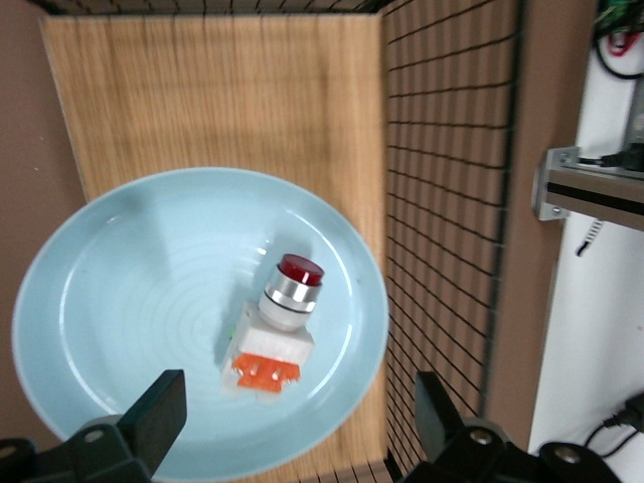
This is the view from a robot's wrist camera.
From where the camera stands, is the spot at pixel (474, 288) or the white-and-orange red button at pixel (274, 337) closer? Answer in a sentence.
Between the white-and-orange red button at pixel (274, 337) and the spot at pixel (474, 288), the nearer to the camera turns out to be the spot at pixel (474, 288).
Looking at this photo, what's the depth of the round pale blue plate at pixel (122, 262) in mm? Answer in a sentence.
Looking through the camera, the round pale blue plate at pixel (122, 262) is about 193 millimetres away.
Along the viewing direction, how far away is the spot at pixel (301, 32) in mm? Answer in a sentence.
The spot at pixel (301, 32) appears at a camera distance of 182 millimetres.
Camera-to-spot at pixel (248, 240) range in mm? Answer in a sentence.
Seen from the camera, the spot at pixel (248, 240) lies at a depth of 204 millimetres.
